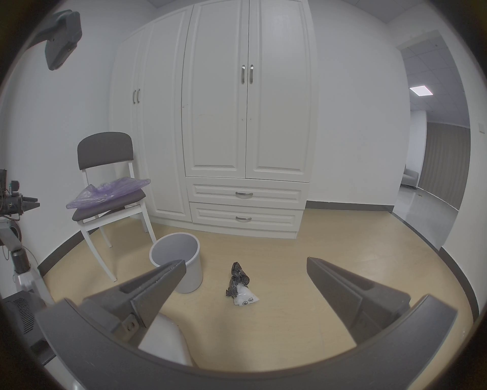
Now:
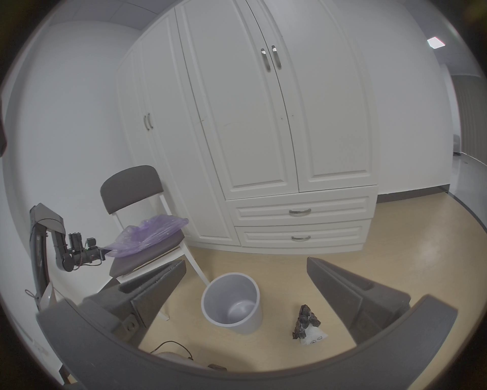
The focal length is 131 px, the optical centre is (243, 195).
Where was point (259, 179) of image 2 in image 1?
[216, 162]
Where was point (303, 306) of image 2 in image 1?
[235, 263]
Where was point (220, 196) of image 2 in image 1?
[182, 172]
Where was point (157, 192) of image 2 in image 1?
[128, 159]
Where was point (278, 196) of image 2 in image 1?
[228, 178]
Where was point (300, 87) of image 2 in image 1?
[261, 100]
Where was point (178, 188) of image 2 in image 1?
[146, 160]
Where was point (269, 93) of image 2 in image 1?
[238, 99]
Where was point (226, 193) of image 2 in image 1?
[188, 170]
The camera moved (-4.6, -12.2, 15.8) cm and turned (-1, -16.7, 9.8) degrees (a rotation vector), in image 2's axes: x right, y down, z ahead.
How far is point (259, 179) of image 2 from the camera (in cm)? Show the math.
In image 1: (216, 162)
Lens distortion: small
Corrected for the turn = (216, 162) rotated by (1, 16.7, -9.8) degrees = (249, 162)
Shift in y = 162 − 179 = -17 px
Pixels from centre = 162 − 195 = -33 px
Depth = (focal length × move down − pixels from centre × move ahead) ÷ shift = (131 × (-12.2) − (-33) × 15.8) ÷ (-17) = (-1598.2 − (-521.4)) ÷ (-17) = -1076.8 ÷ (-17) = 63.3 cm
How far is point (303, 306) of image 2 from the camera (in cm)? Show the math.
In image 1: (235, 263)
Lens distortion: too large to triangulate
Estimated depth ≈ 35.8 cm
